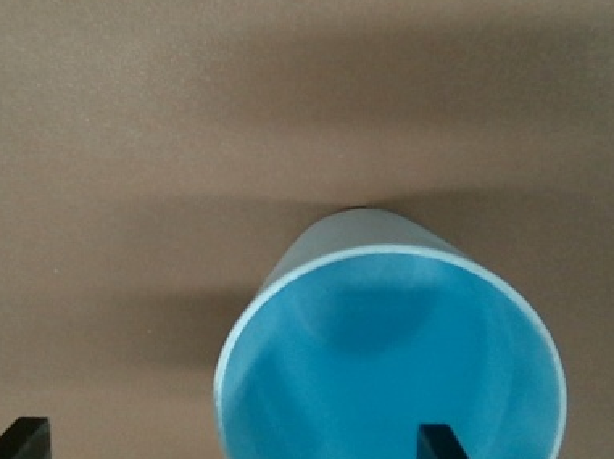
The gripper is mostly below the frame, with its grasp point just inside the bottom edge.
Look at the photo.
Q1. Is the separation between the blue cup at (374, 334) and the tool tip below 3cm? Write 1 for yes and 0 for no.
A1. 0

